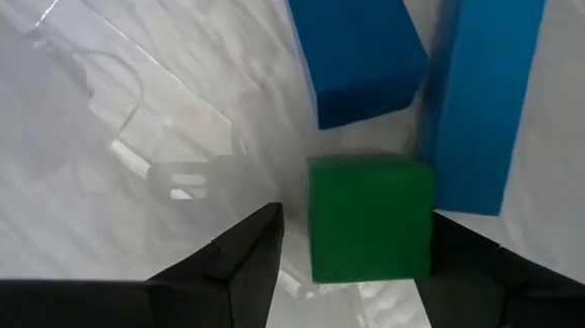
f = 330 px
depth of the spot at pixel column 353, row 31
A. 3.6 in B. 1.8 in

A. 3.6 in

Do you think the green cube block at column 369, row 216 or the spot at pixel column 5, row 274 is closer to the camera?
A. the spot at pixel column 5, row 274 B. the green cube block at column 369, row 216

B. the green cube block at column 369, row 216

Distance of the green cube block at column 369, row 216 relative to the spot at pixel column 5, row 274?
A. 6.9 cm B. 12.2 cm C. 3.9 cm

B. 12.2 cm

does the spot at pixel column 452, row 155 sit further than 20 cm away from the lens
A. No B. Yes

A. No

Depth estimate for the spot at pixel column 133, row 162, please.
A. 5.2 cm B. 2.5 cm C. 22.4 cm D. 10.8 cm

D. 10.8 cm

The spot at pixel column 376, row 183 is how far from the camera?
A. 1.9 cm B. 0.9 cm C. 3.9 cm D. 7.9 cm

D. 7.9 cm

